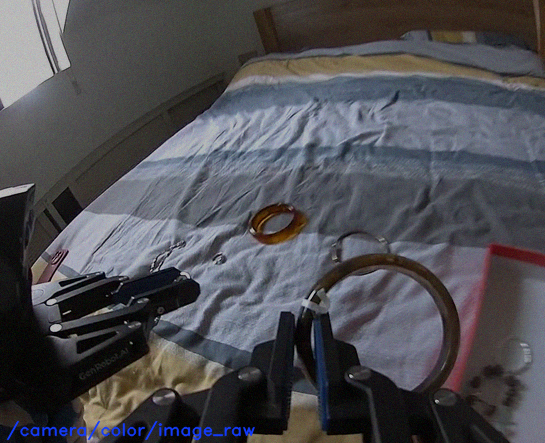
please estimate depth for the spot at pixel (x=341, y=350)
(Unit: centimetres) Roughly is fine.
It's roughly 9 cm from the lens.
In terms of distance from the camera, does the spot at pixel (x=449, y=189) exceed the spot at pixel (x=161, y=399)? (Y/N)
Y
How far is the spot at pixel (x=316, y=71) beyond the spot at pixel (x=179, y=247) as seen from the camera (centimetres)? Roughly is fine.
Around 73 cm deeper.
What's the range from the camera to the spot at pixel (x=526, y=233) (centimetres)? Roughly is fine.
I'd say 25 cm.
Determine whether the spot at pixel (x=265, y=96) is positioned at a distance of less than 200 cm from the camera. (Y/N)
Y
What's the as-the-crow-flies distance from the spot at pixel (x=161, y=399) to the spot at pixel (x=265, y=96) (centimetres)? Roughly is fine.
About 117 cm.
